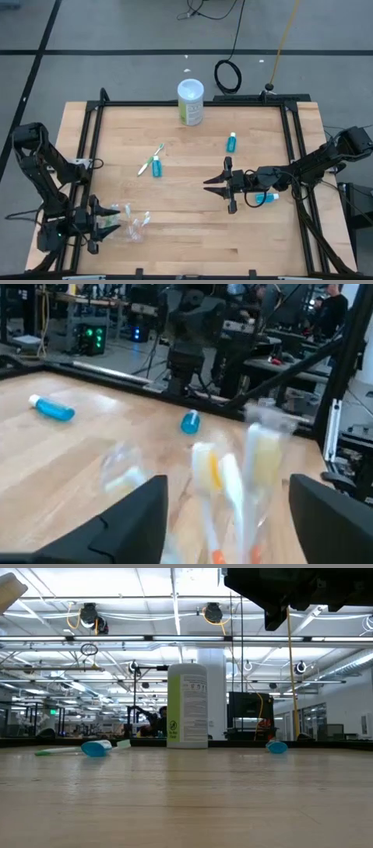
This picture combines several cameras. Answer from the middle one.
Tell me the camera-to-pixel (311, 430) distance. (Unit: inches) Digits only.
29.5

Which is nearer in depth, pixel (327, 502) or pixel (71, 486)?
pixel (327, 502)

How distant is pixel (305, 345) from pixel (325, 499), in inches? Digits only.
143.7

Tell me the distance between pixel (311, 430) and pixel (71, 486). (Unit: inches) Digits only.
22.2

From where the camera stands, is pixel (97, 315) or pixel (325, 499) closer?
pixel (325, 499)

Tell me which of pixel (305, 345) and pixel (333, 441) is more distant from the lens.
pixel (305, 345)

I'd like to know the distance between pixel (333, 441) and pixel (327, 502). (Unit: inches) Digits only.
25.4

